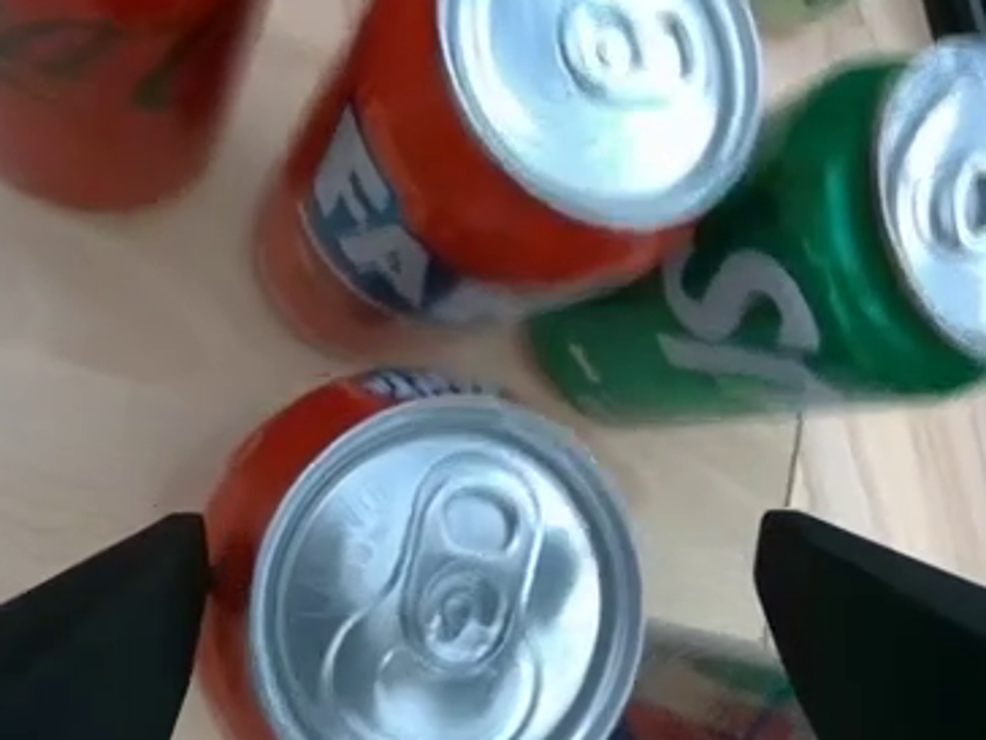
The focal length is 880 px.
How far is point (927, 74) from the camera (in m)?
0.146
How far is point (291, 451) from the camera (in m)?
0.113
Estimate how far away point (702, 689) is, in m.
0.155
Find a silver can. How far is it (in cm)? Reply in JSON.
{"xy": [445, 600], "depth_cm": 11.1}
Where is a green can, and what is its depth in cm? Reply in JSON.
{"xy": [889, 269], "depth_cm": 14.5}
